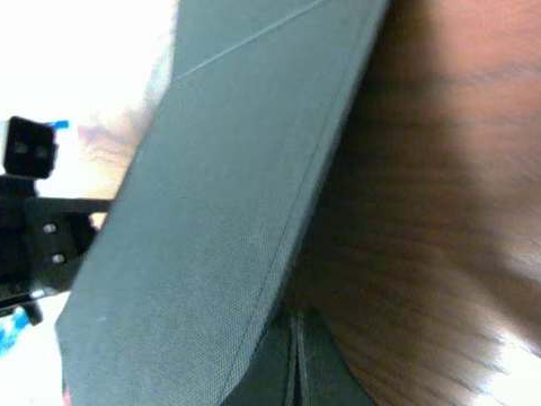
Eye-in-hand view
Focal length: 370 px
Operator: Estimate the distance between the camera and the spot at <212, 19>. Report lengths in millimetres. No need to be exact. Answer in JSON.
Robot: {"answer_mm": 220}
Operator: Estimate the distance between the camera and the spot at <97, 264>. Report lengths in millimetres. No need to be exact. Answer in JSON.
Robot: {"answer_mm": 227}
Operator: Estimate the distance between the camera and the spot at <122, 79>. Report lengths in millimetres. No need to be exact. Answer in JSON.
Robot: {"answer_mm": 426}
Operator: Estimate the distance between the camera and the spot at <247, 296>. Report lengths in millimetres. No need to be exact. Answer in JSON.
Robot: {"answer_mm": 97}
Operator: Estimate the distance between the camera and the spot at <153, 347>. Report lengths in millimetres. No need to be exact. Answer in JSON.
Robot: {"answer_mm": 125}
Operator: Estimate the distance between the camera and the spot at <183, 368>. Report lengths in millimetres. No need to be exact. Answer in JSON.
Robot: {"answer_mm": 106}
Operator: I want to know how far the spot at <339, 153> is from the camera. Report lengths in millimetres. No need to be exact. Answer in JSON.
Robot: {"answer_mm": 132}
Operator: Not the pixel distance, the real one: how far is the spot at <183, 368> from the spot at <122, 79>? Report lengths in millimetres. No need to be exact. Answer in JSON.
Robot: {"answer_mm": 398}
